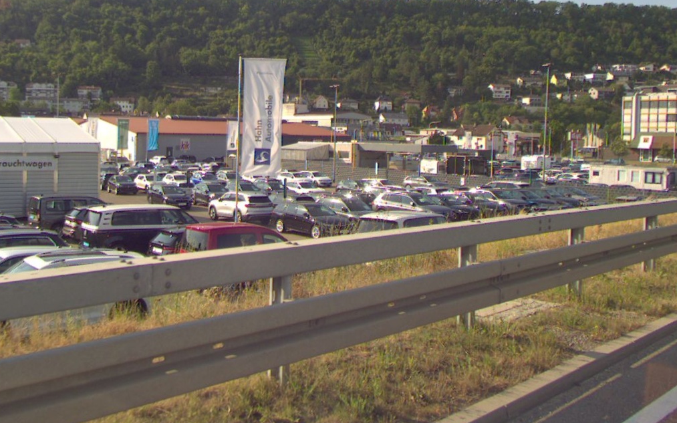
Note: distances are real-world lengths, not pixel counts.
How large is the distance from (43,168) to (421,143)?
157 ft

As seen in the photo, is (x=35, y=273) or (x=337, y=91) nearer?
(x=35, y=273)

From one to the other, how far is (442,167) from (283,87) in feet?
167

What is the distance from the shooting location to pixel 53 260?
1277cm

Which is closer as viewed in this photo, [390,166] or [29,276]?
[29,276]

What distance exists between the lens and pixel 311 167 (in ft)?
262

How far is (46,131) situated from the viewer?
35.0 metres

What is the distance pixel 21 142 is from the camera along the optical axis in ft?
106

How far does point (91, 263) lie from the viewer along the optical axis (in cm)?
1305

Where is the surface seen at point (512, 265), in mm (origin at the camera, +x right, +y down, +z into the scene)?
(1931, 572, 8010)

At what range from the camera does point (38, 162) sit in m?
33.0

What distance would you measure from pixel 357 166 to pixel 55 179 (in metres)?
50.3

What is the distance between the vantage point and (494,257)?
8.61 meters

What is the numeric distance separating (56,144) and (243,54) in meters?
16.0

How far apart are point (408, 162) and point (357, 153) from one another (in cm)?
597

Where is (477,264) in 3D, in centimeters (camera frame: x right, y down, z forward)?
(160, 58, 824)

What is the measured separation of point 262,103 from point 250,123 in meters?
0.83

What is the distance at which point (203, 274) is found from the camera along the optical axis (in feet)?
57.3

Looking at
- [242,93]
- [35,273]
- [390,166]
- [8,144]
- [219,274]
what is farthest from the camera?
[390,166]

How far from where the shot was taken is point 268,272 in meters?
18.5

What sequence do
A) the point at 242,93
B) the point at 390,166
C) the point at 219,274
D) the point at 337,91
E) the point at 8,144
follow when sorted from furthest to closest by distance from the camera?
the point at 390,166
the point at 337,91
the point at 8,144
the point at 242,93
the point at 219,274

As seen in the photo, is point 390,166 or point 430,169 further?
point 390,166

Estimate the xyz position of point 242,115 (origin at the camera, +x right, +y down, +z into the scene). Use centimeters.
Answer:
(-341, -326, 2316)
